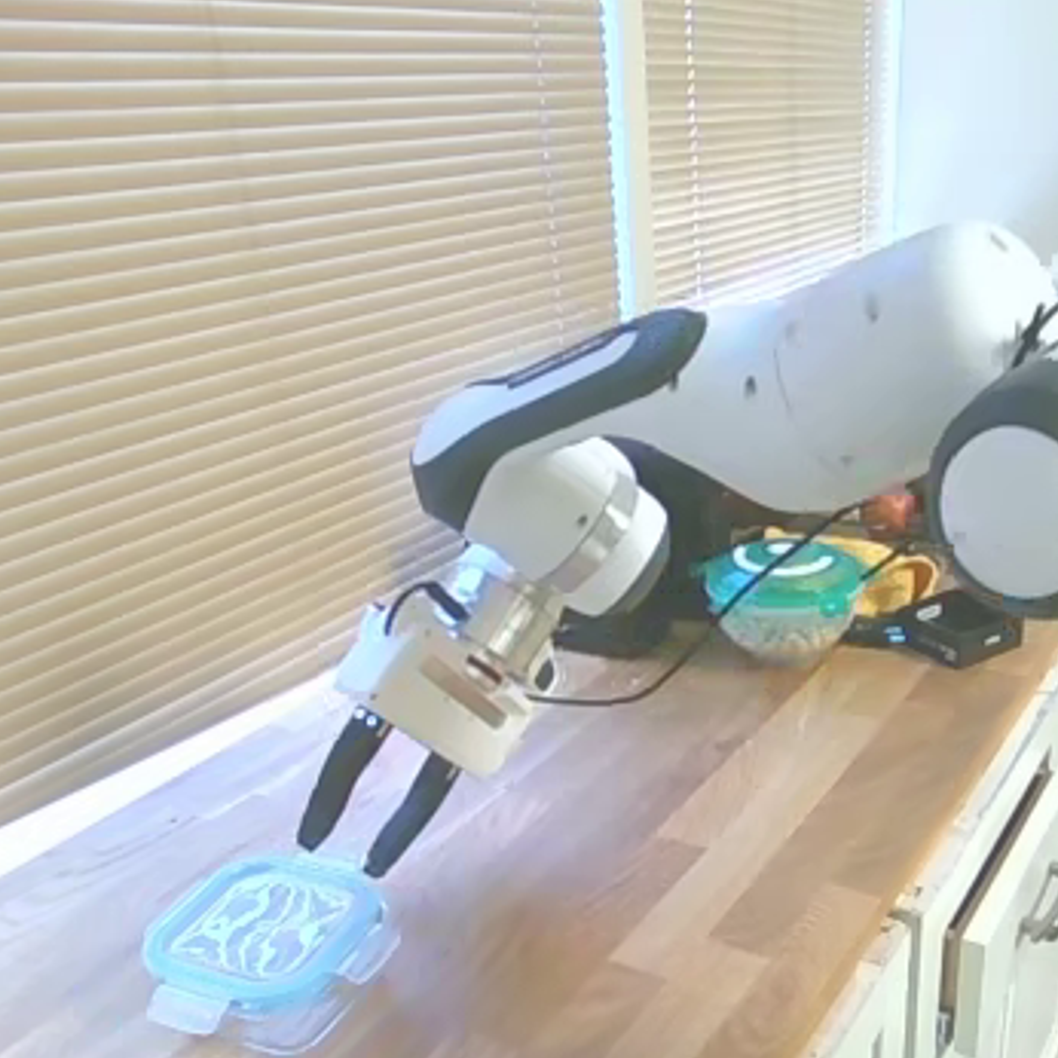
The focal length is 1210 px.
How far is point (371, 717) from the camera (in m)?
0.807
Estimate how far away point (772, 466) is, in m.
0.621
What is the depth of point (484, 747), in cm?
91.6
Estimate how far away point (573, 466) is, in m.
0.758
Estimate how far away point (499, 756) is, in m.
0.939
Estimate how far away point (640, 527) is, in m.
0.781
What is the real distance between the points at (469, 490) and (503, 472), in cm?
2.5
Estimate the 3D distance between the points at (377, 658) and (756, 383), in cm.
31.9
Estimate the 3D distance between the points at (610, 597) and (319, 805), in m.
0.241
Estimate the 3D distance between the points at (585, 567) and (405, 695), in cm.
15.2
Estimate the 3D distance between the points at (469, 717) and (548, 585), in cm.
14.4
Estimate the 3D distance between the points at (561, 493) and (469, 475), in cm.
5.9
